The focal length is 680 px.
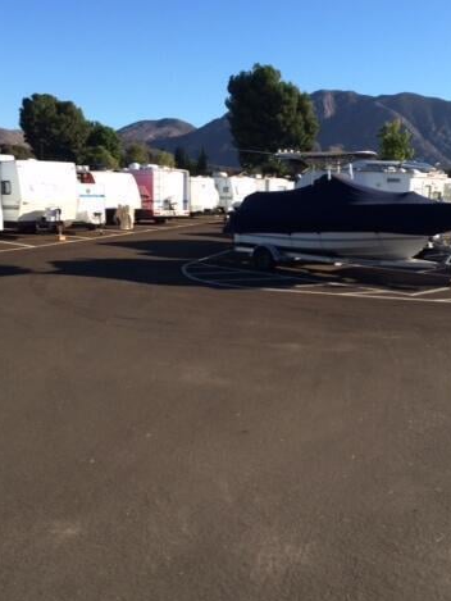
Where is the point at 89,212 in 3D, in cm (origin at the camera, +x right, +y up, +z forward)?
(-579, 376, 2892)

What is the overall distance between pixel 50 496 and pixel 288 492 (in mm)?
1573

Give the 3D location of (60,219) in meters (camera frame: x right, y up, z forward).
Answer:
(-6.28, 3.09, 26.04)

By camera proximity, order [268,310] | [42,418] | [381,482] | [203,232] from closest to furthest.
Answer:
[381,482]
[42,418]
[268,310]
[203,232]

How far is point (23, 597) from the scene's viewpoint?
3.42 m

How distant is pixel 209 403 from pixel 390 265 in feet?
31.9

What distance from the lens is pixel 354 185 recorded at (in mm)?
16072

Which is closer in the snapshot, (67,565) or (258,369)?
(67,565)

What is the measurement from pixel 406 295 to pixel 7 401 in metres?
9.17

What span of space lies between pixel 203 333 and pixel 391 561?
617cm

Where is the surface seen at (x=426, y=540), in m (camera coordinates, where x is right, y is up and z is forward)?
(1.16, -1.39, 3.97)

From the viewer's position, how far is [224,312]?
11.6m

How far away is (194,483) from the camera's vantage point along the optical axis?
4.73 m

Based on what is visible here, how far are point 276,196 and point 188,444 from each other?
498 inches

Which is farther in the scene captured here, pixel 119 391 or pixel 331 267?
pixel 331 267

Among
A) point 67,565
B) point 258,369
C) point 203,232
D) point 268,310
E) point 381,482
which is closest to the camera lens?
point 67,565

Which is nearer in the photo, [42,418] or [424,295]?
[42,418]

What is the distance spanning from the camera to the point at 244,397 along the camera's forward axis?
6.68m

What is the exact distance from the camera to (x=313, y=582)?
11.6 feet

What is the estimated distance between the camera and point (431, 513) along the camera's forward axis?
4305mm

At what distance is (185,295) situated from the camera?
525 inches

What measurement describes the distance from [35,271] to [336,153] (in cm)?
1080

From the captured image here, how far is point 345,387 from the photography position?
23.0 ft
